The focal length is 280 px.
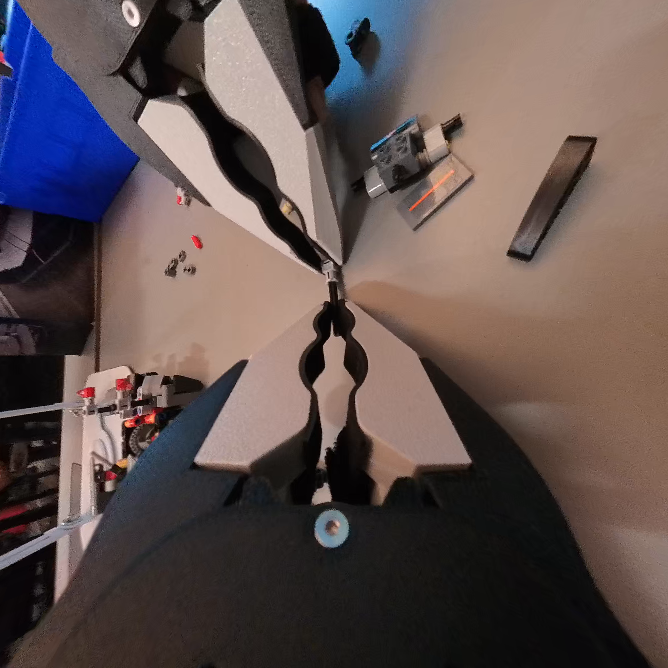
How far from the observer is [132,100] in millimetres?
112

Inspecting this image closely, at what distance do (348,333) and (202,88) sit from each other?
128 millimetres

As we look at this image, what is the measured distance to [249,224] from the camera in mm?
139

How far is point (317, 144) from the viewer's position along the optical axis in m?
0.112

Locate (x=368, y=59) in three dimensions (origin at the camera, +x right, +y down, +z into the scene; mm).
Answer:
(19, -154, 157)

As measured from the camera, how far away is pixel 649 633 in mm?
84

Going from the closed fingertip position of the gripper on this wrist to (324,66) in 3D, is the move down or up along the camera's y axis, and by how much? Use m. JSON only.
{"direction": "up", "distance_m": 0.095}

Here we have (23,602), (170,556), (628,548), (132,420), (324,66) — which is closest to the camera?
(170,556)

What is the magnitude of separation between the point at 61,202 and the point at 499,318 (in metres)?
0.524

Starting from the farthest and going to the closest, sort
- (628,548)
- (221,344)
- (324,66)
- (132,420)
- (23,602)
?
1. (23,602)
2. (132,420)
3. (221,344)
4. (324,66)
5. (628,548)

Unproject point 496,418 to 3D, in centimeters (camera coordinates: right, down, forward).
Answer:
(6.4, 3.3, 11.1)

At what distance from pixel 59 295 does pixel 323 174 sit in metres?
0.451

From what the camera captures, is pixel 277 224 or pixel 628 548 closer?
pixel 628 548

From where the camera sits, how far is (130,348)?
0.324 metres

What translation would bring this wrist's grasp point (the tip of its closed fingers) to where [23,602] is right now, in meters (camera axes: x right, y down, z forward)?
(-1.507, 1.317, 1.207)

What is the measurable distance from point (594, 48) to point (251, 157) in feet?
0.466

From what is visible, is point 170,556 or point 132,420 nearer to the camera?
point 170,556

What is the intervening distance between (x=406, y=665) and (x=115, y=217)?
505 millimetres

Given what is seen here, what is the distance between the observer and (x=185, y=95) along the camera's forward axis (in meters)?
0.122

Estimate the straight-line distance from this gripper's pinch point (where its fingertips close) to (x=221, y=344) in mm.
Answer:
116

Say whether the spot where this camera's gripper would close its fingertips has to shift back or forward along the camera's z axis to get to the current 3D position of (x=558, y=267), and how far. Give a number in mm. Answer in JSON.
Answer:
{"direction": "back", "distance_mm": 49}

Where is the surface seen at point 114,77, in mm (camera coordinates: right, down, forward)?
(-84, -99, 108)

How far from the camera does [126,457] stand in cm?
24.6

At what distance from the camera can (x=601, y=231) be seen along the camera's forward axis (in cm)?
9.6

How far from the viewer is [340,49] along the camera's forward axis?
6.69 inches

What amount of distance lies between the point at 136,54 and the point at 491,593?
7.05 inches
